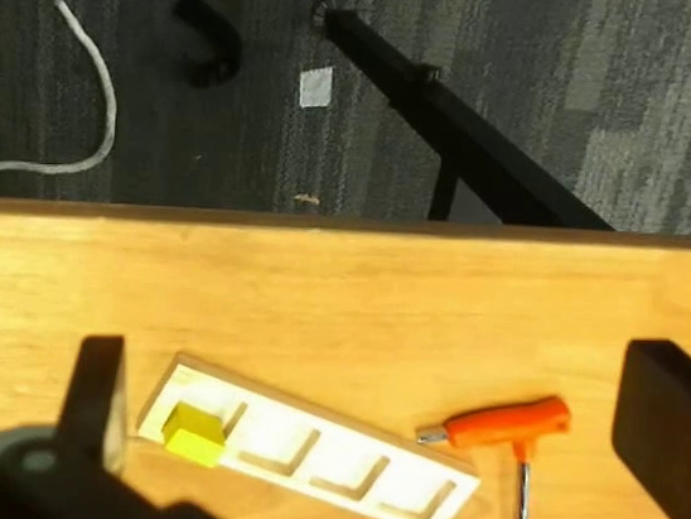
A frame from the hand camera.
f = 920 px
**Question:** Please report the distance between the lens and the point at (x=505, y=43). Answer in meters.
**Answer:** Roughly 1.450 meters.

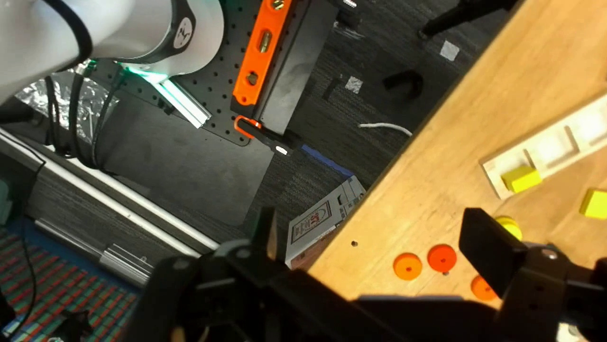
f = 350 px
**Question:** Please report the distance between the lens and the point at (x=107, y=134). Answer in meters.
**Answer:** Roughly 0.593 meters.

